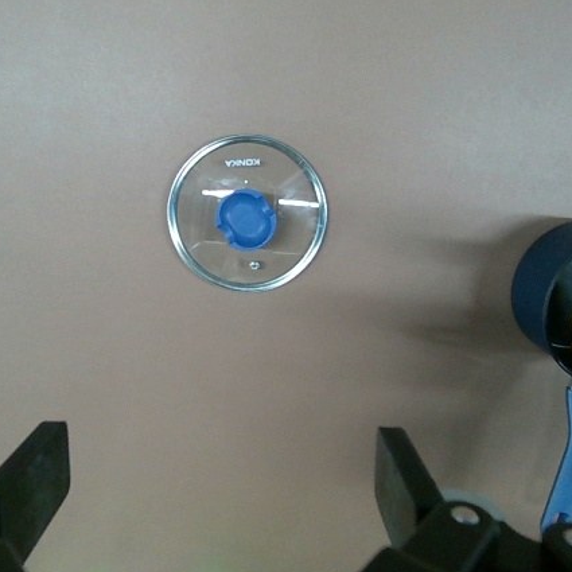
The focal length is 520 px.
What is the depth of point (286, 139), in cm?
56.3
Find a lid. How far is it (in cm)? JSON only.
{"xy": [248, 214], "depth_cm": 52.3}
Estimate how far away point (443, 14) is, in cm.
53.6
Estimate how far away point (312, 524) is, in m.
0.659
